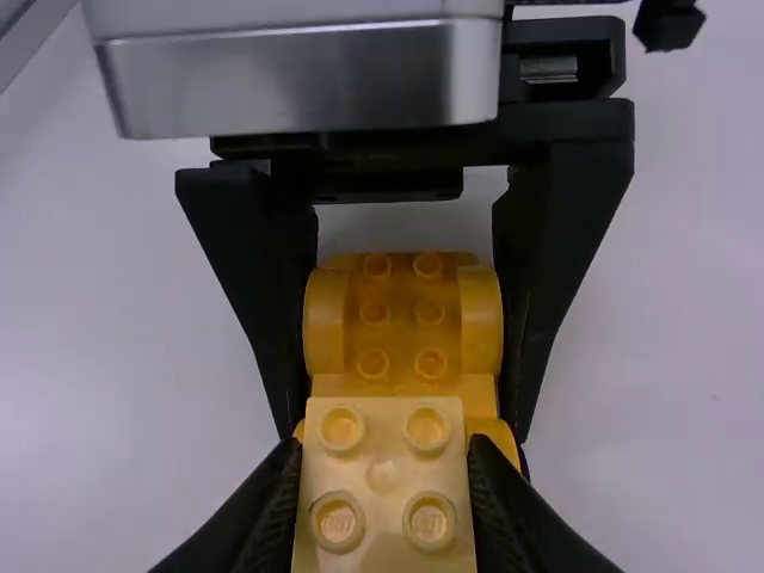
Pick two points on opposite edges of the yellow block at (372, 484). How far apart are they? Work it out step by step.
Real span: about 3.1 cm
Edges: (301, 484), (467, 484)
Span in the image = 467 - 301 = 166 px
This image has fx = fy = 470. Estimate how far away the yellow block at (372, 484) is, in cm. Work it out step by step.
Distance = focal length * real span / span in the image = 470 * 3.1 / 166 = 8.8 cm
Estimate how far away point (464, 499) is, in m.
0.09
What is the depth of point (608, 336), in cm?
15.8
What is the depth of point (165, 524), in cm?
13.5
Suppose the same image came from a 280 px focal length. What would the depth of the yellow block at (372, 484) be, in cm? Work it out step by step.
Distance = focal length * real span / span in the image = 280 * 3.1 / 166 = 5.2 cm
